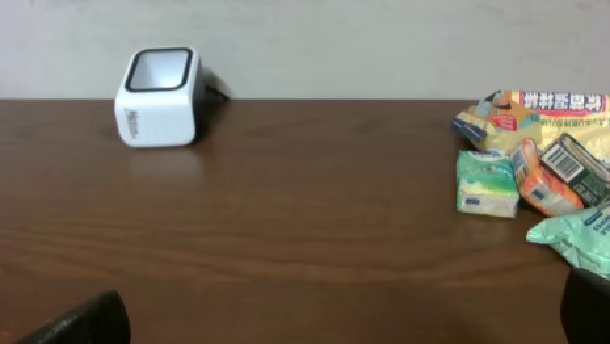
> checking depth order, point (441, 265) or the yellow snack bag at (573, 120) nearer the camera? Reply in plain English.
Of point (441, 265) and the yellow snack bag at (573, 120), nearest the camera position is point (441, 265).
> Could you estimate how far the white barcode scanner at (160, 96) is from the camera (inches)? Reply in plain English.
From where the picture was taken, the white barcode scanner at (160, 96) is about 19.1 in away.
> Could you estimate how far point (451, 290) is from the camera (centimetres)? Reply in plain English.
From the lens, point (451, 290) is about 31.1 cm away.
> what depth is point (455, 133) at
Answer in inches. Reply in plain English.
Point (455, 133) lies at roughly 20.1 in from the camera.
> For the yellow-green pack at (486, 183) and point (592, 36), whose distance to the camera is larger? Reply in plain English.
Depth comparison of the yellow-green pack at (486, 183) and point (592, 36): the farther is point (592, 36).
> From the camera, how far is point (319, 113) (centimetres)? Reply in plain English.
Along the camera's viewing axis, point (319, 113) is 58.1 cm out.
